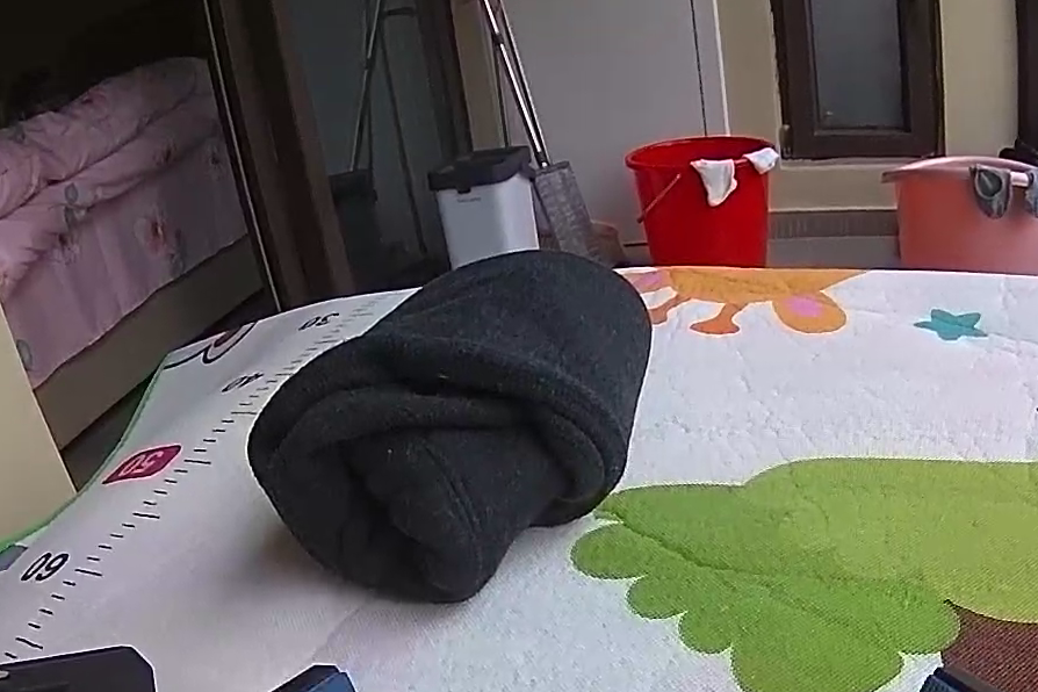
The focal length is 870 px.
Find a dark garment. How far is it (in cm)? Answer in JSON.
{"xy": [480, 417], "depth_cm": 30.5}
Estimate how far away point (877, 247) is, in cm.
210.7
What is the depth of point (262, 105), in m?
1.366
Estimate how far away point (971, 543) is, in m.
0.308
